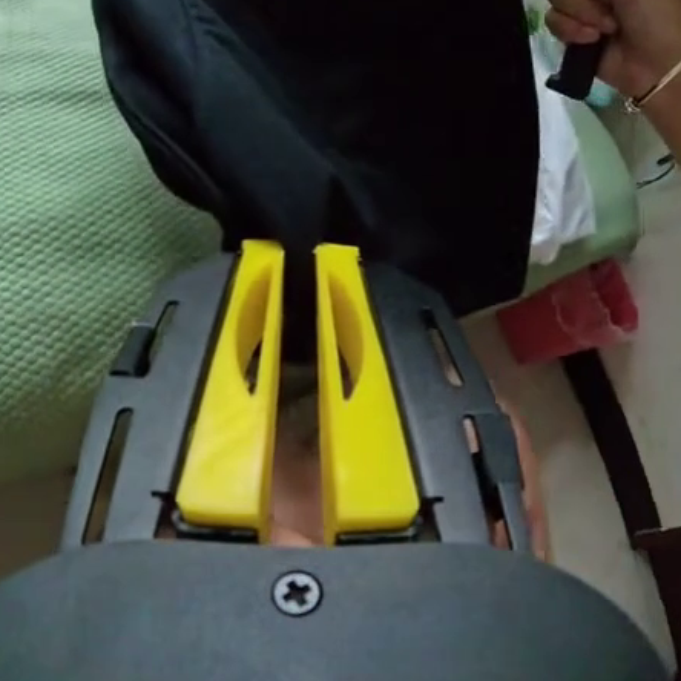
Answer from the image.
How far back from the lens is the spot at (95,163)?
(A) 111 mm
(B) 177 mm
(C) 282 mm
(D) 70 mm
C
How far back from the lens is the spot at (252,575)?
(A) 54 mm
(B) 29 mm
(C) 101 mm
A
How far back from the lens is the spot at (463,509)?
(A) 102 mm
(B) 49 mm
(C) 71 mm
C
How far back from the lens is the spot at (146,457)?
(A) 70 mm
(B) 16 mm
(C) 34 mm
A
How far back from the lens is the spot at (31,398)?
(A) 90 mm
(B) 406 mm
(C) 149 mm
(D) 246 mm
D
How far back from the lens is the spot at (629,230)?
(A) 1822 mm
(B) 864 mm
B
